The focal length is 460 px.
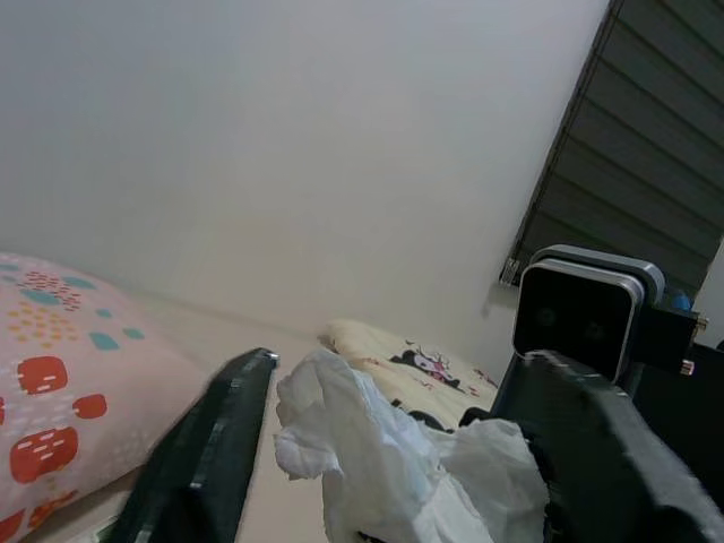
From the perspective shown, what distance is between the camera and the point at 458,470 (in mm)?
108

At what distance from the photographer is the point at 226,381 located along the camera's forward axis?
0.283 ft

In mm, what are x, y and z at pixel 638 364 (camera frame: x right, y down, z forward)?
(107, 38, 180)

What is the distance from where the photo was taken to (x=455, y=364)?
1217 millimetres

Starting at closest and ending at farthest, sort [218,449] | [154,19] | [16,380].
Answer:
[218,449] < [16,380] < [154,19]

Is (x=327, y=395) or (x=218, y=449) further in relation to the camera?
(x=327, y=395)

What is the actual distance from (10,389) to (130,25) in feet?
2.65

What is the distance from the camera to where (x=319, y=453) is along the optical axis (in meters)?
0.10

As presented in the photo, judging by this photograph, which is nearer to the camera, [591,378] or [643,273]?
[591,378]

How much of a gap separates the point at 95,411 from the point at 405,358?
0.79m

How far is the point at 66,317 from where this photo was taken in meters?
0.45

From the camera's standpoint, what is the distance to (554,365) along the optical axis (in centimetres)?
9.7

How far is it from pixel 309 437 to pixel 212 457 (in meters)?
0.03

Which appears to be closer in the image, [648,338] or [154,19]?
[648,338]

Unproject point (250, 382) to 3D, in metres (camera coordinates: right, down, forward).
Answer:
(-0.022, 0.022, 0.089)

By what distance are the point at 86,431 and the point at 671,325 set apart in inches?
16.40

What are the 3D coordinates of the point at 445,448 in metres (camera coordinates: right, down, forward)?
(0.019, 0.044, 0.113)

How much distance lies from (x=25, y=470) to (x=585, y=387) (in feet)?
1.29

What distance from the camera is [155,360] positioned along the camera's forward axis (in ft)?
1.60

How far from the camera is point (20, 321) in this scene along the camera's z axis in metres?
0.40

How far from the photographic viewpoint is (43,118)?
0.87 metres

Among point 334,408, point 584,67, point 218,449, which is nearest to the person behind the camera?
point 218,449

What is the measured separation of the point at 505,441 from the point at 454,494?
2.1 cm
